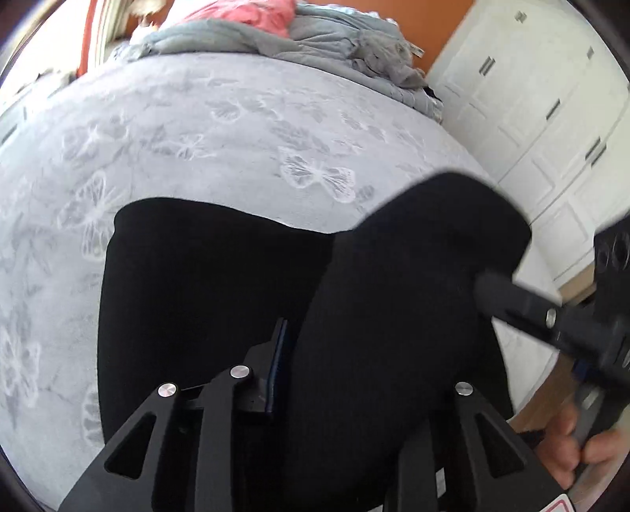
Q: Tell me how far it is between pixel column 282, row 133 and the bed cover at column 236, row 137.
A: 8.0 centimeters
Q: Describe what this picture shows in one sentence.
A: A black gripper is at a piece of black fabric over a bed with a pale butterfly-patterned cover, with rumpled bedding and white cupboards in the background.
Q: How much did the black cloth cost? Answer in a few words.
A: Can't tell from the photo
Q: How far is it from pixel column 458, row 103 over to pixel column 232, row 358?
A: 245.5 centimeters
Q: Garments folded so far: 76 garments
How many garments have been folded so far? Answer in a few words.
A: 76 garments
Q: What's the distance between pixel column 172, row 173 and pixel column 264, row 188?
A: 10.3 centimeters
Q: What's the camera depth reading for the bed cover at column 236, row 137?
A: 28.8 centimeters
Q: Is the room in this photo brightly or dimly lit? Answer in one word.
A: Brightly
